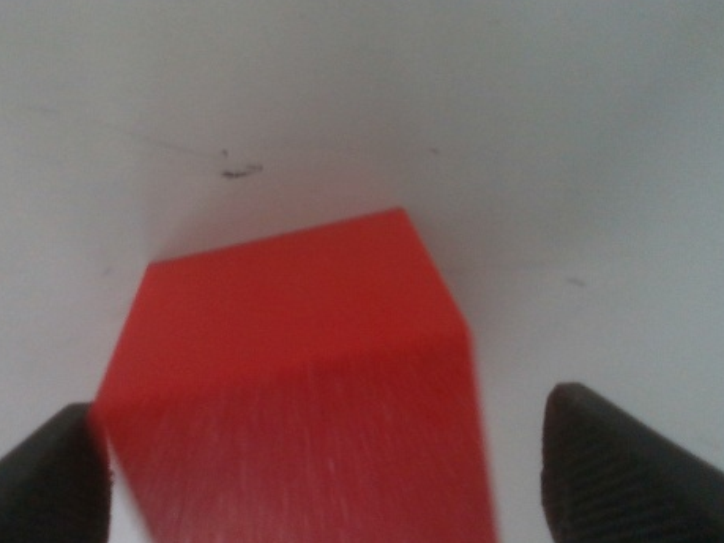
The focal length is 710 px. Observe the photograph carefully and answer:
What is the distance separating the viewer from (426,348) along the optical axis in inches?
3.82

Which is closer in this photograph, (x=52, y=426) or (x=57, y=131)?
(x=52, y=426)

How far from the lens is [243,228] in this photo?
0.452 feet

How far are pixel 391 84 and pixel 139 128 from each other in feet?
0.153

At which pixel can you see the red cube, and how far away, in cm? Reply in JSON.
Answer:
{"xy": [309, 379], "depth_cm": 9.6}

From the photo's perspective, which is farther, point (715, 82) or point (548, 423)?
point (715, 82)

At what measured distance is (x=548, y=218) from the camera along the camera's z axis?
0.146 metres

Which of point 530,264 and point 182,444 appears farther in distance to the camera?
point 530,264

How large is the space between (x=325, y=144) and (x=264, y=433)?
0.192ft

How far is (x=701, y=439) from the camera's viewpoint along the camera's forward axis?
0.569ft

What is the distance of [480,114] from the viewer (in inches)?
5.32

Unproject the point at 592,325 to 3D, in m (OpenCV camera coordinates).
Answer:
(0.049, 0.012, 0.157)

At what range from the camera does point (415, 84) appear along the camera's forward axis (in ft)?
0.430

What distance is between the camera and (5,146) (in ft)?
0.412

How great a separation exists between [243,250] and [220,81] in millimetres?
32

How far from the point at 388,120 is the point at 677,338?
82 millimetres

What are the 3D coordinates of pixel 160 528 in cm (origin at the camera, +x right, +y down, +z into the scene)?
(-2.9, 3.7, 10.1)

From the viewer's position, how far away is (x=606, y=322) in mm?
157
